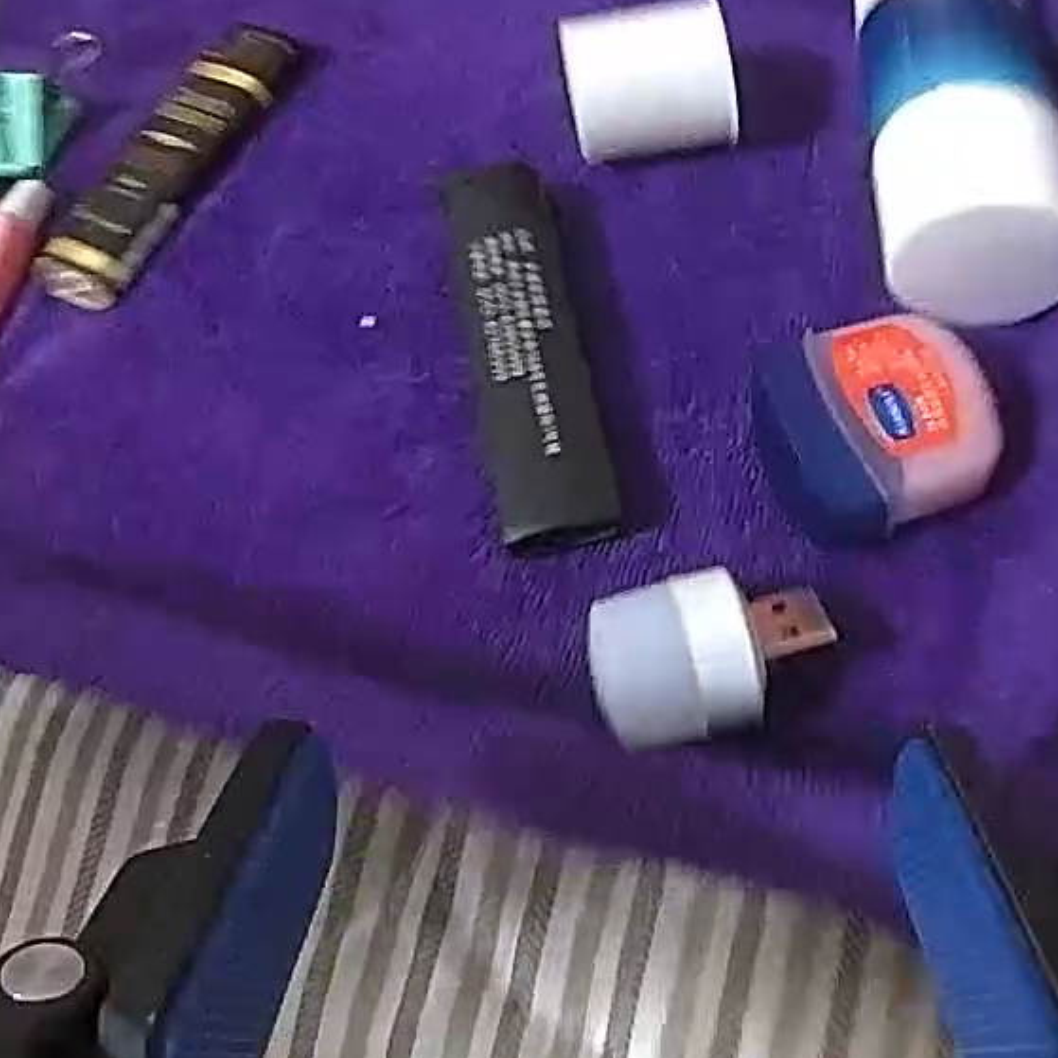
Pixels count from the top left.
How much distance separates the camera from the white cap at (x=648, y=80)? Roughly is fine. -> 21cm
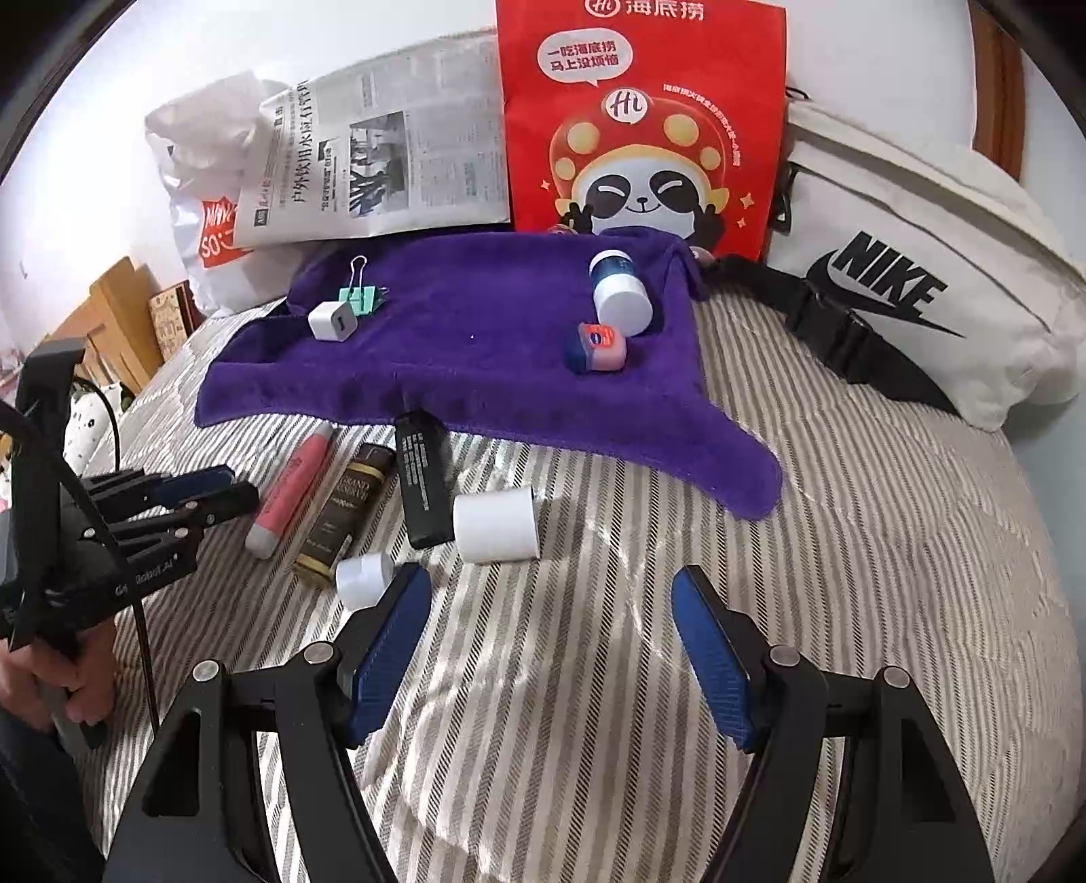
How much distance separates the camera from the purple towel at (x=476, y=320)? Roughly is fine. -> 29cm
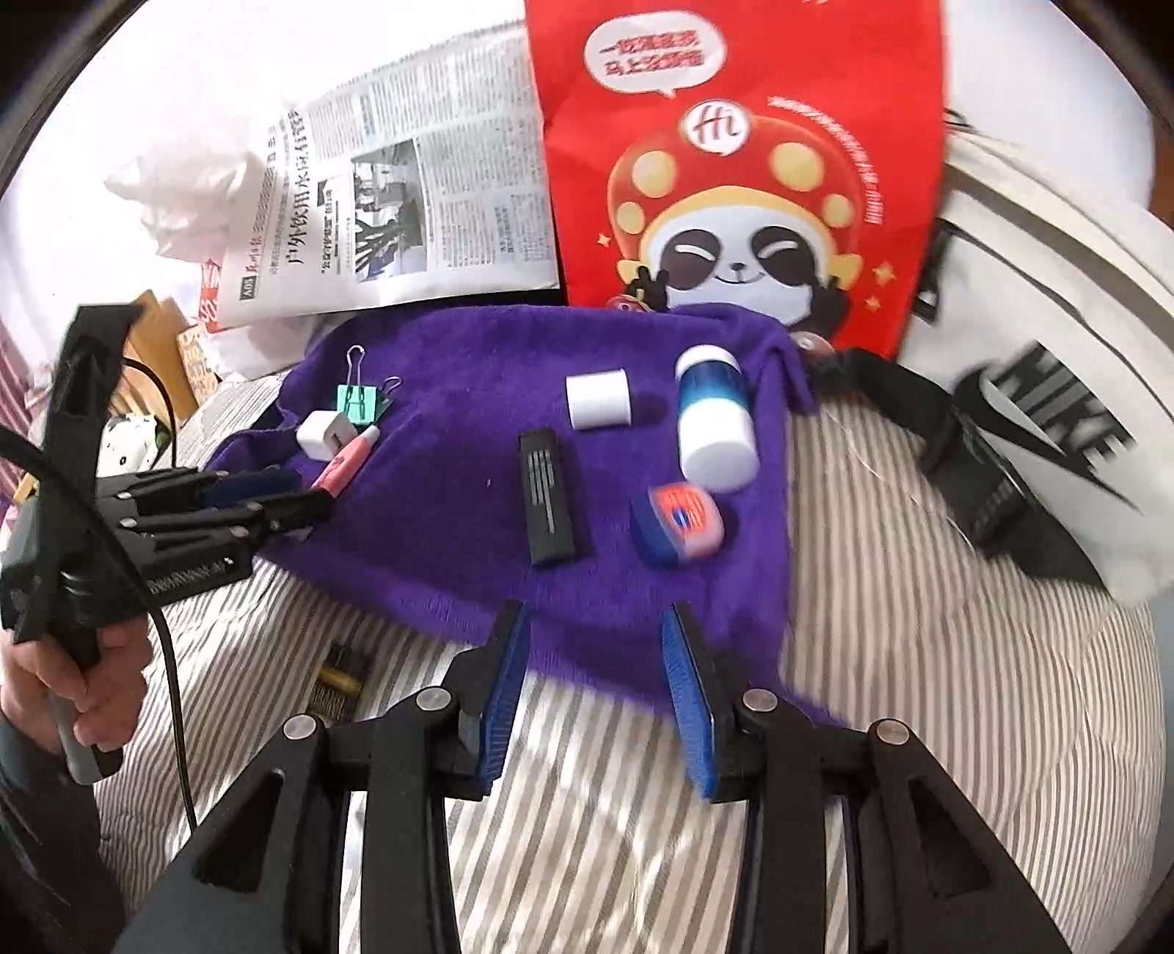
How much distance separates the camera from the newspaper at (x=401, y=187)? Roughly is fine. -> 24cm
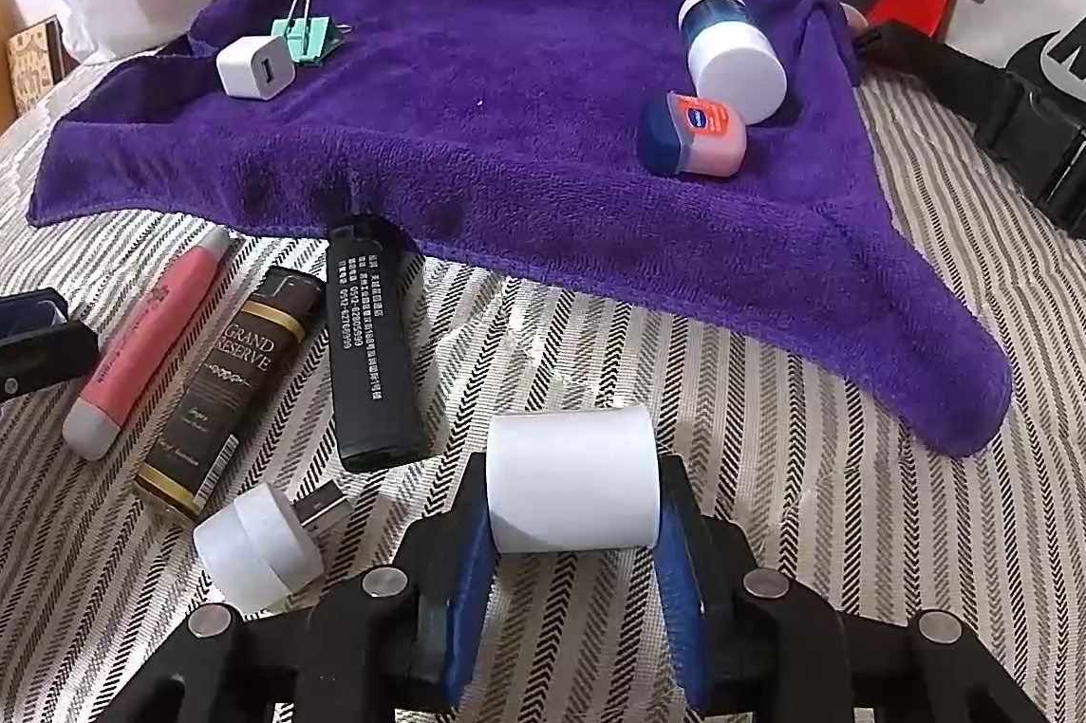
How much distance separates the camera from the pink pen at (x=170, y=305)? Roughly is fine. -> 15cm
